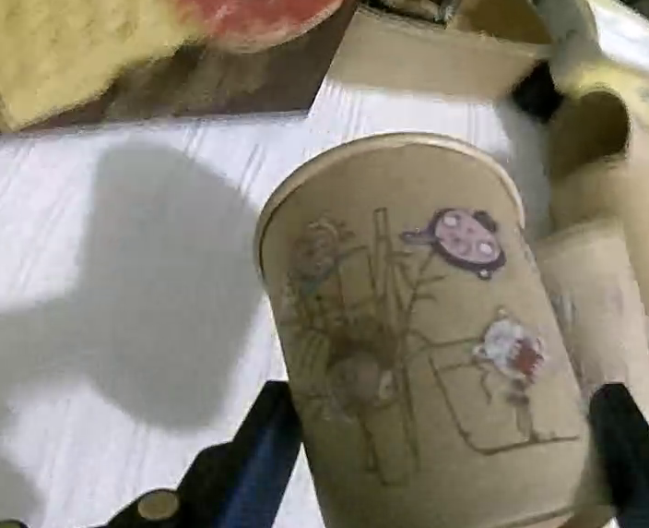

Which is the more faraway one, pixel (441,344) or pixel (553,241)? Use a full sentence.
Given pixel (441,344) and pixel (553,241), the farther one from the lens is pixel (553,241).
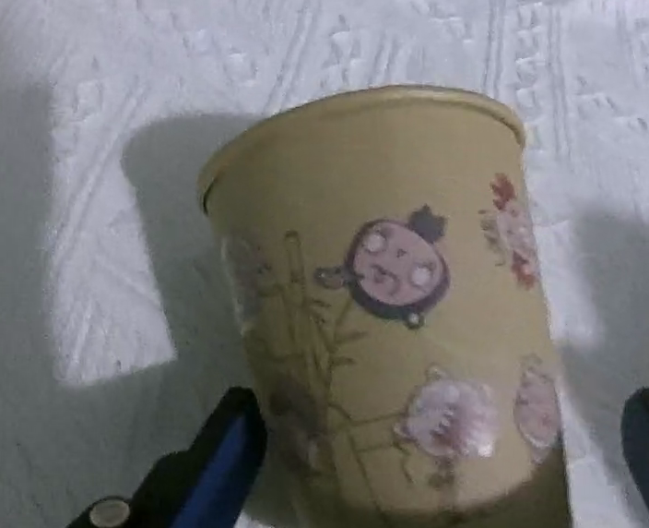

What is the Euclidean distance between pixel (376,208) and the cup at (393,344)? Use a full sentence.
The segment joining pixel (376,208) and the cup at (393,344) has a length of 2.2cm.
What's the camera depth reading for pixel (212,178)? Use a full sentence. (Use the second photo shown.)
Along the camera's viewing axis, pixel (212,178) is 11.0cm out.
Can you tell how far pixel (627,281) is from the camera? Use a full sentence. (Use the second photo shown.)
Pixel (627,281) has a depth from the camera of 17.8cm.
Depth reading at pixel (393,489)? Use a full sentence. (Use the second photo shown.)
The camera sees pixel (393,489) at a depth of 8.7cm.
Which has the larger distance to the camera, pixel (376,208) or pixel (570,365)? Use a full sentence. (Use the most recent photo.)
Comparing pixel (376,208) with pixel (570,365), the object at greater depth is pixel (570,365).
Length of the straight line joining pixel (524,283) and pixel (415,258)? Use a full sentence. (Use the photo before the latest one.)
The distance from pixel (524,283) to pixel (415,258) is 2.2cm.
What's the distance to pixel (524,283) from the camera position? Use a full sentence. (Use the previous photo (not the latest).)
The photo places pixel (524,283) at a depth of 10.7cm.
